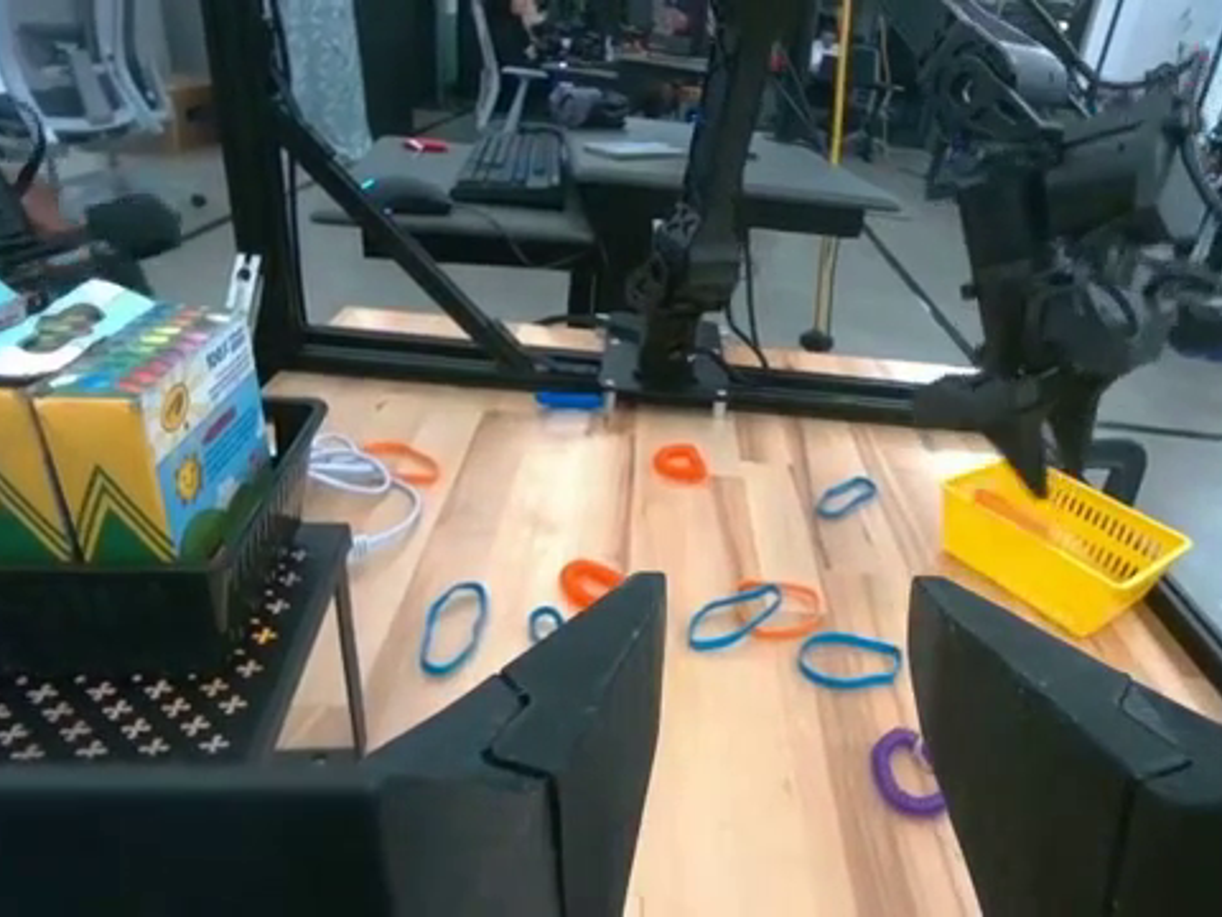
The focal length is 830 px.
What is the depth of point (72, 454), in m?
0.21
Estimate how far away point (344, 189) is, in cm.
69.6
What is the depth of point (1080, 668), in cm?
7.7
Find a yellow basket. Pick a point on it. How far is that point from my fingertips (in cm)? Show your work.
Where the fingertips would meet: pixel (803, 604), depth ~ 10.9 cm
Yellow basket: pixel (1118, 548), depth ~ 62.4 cm
Ahead = object depth - fingertip depth = 62.4 - 10.9 = 51.5 cm
Right of the fingertips ~ 29.0 cm
Down from the fingertips ~ 4.7 cm
Distance = sqrt(ahead**2 + right**2 + down**2) = sqrt(51.5**2 + 29.0**2 + 4.7**2) = 59.3 cm
